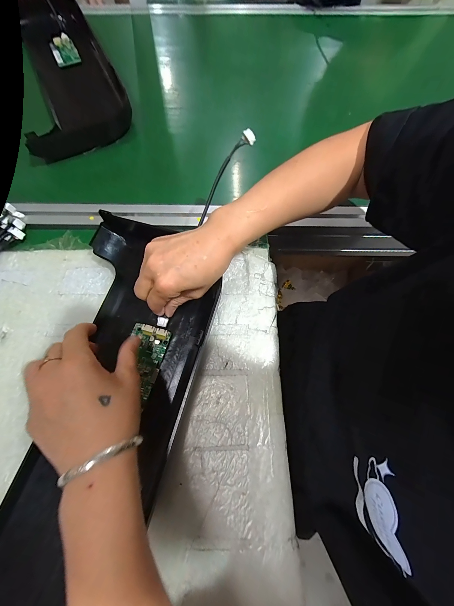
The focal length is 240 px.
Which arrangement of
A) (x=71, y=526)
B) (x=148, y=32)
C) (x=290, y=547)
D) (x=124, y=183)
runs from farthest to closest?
(x=148, y=32), (x=124, y=183), (x=290, y=547), (x=71, y=526)

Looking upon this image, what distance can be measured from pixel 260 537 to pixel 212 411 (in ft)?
0.392

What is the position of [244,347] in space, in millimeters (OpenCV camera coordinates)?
(22, 55, 290)

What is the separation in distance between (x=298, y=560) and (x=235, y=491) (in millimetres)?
79

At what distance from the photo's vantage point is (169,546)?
8.83 inches

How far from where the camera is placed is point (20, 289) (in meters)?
0.317

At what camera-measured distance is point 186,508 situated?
0.235m

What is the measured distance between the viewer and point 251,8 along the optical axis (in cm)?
59.9

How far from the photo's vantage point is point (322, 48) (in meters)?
0.536

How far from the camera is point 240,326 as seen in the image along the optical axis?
29.9cm

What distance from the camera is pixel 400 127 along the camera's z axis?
0.225 meters

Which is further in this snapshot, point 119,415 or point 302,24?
point 302,24

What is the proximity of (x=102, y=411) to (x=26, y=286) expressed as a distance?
0.254 meters

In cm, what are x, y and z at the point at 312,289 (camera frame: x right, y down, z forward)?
(37.4, -6.0, 103.1)

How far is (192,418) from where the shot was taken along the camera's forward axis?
0.264m

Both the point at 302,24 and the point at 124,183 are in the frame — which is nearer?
the point at 124,183

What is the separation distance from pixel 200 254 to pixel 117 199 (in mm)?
329

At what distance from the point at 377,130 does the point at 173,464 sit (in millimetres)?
404

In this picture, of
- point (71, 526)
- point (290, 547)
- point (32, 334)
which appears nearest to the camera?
point (71, 526)

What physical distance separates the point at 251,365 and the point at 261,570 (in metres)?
0.182

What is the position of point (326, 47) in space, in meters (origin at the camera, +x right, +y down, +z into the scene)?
(0.225, -0.579, 0.535)

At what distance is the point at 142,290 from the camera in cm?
25.4

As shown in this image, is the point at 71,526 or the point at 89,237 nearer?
the point at 71,526
